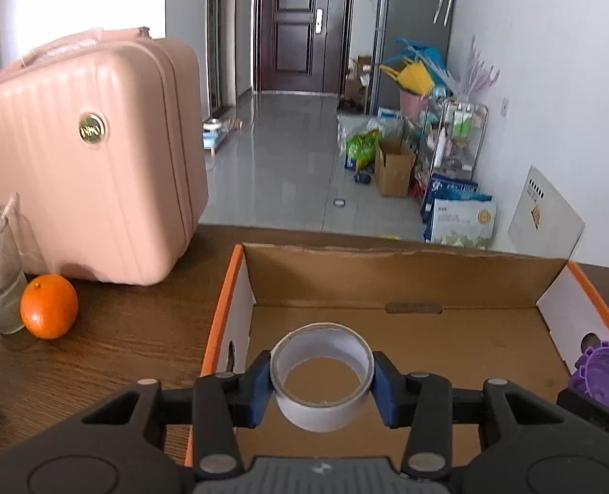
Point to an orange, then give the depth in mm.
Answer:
(49, 306), 266 mm

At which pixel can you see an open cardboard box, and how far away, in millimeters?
(402, 264), 305 millimeters

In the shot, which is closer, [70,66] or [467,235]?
[70,66]

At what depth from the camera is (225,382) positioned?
9.9 cm

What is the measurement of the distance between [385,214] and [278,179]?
0.755 meters

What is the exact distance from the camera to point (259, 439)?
0.229 m

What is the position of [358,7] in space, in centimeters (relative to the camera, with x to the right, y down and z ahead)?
(60.2, -288.8, 355.2)

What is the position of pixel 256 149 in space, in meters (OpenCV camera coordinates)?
(-0.378, -0.764, 2.726)

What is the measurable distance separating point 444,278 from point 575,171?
97.7 centimetres

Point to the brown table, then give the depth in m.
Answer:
(125, 345), 0.288 m

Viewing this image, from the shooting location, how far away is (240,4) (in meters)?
3.274

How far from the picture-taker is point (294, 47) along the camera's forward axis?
3.959m

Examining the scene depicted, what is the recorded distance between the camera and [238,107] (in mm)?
3740

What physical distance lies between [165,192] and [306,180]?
6.772 ft

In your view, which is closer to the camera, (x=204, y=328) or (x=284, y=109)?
(x=204, y=328)

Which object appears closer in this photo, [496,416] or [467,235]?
[496,416]

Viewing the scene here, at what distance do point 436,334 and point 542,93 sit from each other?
4.283ft

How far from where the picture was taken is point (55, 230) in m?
0.295

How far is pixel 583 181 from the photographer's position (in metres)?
0.849

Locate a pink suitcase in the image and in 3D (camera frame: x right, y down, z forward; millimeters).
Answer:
(82, 164), at (-185, -71, 251)

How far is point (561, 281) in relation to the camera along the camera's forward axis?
0.983 feet
